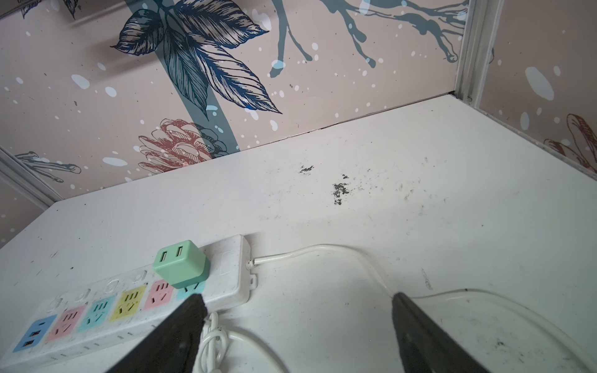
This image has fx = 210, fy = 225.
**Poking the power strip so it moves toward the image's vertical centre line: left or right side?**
Left

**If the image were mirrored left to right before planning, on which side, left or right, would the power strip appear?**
Right

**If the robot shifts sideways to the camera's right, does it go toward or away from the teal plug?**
Away from

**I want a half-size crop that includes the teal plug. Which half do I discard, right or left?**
Right

